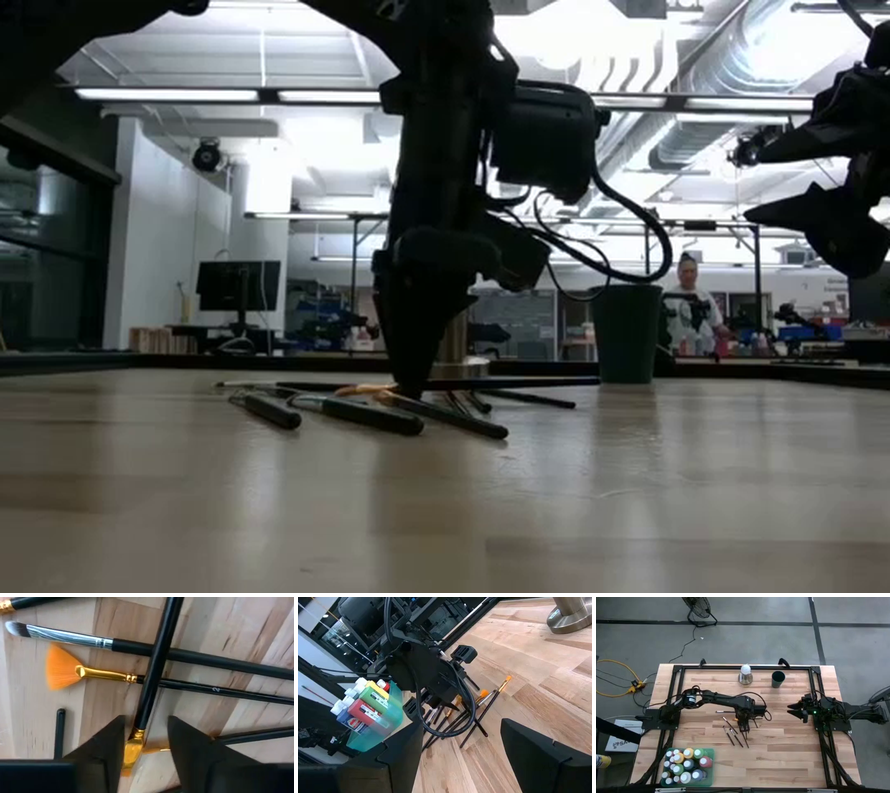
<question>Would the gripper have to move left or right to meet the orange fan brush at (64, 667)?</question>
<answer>Left</answer>
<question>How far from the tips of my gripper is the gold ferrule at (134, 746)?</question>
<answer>14 millimetres</answer>
